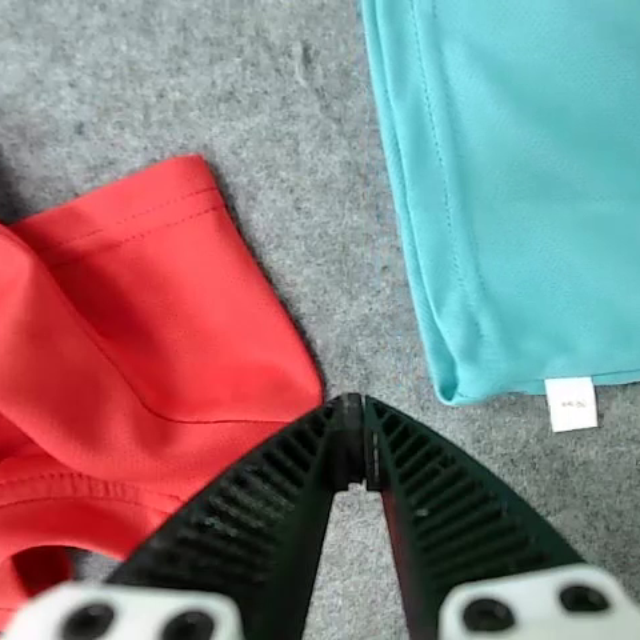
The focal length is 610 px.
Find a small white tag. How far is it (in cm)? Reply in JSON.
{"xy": [571, 396], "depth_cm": 21.2}
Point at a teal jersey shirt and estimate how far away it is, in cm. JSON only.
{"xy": [610, 166], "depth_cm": 19.9}
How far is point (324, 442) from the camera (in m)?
0.112
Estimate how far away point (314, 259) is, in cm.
20.6
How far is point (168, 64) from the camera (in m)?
0.195
